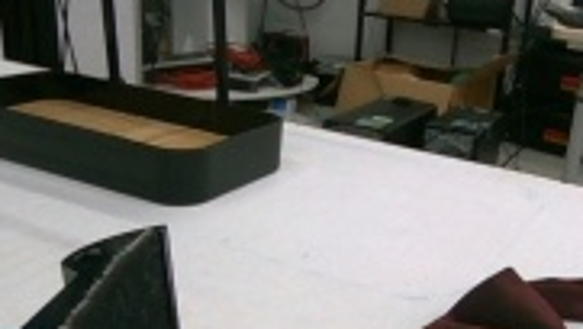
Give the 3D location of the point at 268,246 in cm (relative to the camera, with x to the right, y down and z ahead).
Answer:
(-0.9, 3.8, 31.9)

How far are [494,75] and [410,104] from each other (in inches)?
38.16

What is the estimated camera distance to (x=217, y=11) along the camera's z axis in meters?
0.44

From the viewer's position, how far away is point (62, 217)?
1.127 ft

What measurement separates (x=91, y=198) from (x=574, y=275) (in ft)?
0.79

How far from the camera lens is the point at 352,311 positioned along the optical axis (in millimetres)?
264

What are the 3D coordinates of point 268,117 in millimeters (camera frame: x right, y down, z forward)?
(-12, -28, 438)

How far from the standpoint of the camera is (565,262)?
0.31 meters

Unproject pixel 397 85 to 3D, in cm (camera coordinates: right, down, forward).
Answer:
(41.3, -29.8, 268.4)

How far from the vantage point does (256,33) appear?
353.6 cm

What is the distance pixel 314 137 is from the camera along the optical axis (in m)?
0.50

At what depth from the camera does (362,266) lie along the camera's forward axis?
0.990ft

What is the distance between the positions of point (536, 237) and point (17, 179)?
0.27 metres

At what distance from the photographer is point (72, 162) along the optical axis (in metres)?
0.40

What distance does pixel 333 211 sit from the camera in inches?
14.37

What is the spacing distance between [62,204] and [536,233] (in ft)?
0.77

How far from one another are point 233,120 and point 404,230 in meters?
0.15
